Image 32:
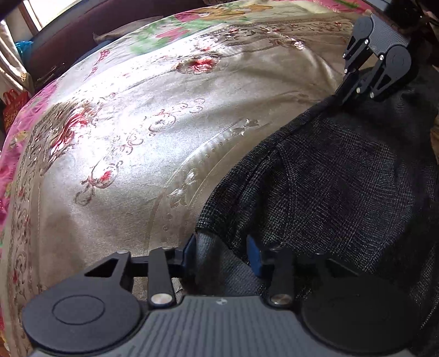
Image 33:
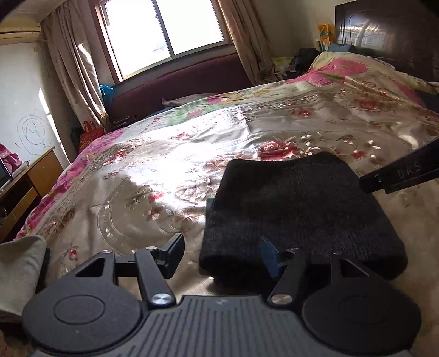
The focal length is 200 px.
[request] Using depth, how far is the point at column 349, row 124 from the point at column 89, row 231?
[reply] About 69.8 cm.
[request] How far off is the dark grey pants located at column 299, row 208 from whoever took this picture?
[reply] About 22.4 cm.
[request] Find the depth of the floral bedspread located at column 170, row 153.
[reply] About 57.6 cm.
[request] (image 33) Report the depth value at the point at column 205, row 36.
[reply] About 187.7 cm.
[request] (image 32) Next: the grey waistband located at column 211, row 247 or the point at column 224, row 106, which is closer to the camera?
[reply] The grey waistband located at column 211, row 247.
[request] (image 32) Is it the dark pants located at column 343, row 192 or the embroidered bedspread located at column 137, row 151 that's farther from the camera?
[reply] The embroidered bedspread.
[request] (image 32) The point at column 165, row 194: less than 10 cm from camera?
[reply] No.
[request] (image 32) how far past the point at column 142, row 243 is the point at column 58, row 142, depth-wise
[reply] About 11.2 cm.
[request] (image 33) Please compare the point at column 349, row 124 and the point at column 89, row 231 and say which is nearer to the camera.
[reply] The point at column 89, row 231.
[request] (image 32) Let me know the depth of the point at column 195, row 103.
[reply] About 26.0 cm.
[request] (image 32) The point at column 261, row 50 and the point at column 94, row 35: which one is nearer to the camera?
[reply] The point at column 261, row 50.
